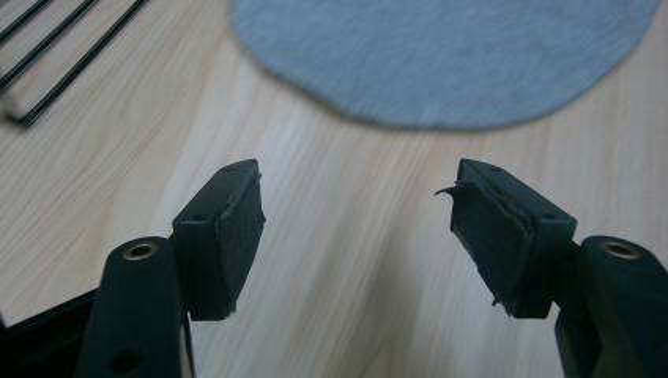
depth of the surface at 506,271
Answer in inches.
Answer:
About 3.1 inches.
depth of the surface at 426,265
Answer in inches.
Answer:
About 5.3 inches.
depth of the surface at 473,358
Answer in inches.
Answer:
About 4.7 inches.
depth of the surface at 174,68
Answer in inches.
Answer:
About 7.5 inches.
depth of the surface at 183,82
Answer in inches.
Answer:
About 7.3 inches.
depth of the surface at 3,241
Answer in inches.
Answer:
About 5.8 inches.
